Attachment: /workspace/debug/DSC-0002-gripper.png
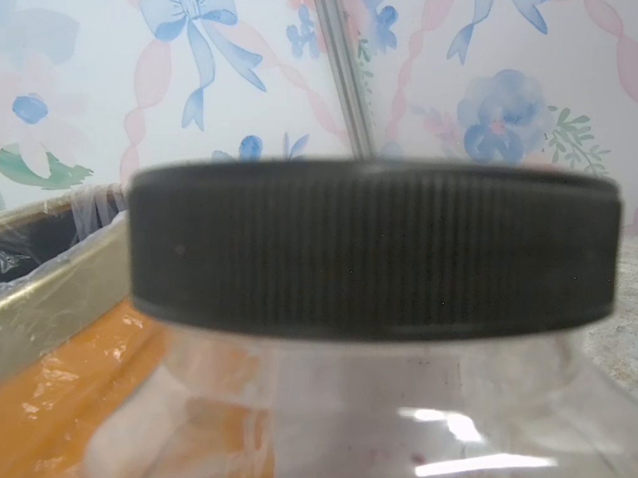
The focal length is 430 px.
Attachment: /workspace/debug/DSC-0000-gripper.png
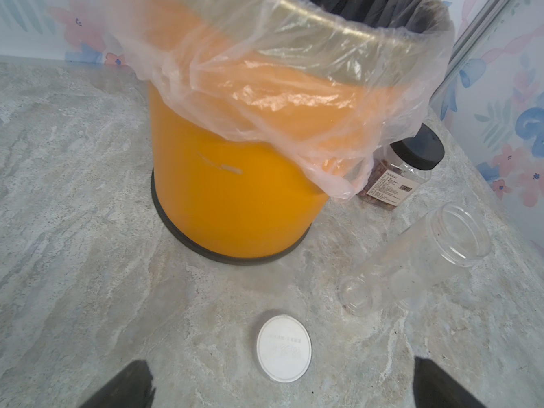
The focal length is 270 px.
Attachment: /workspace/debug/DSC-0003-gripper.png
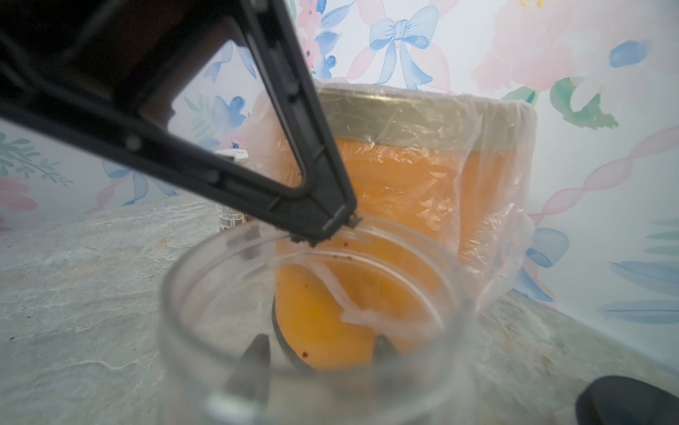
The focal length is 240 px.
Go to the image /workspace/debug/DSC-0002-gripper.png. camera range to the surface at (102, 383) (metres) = 0.196
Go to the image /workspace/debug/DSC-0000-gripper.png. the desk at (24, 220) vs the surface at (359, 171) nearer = surface at (359, 171)
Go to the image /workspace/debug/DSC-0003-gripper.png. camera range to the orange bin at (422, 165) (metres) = 0.151
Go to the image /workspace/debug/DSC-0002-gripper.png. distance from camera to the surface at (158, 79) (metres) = 0.619
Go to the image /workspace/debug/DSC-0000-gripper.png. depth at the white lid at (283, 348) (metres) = 0.286
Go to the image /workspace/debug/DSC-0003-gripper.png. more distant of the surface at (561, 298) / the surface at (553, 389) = surface at (561, 298)
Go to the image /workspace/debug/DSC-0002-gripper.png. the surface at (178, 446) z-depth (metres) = 0.069
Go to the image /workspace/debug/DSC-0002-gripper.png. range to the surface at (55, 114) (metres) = 0.546
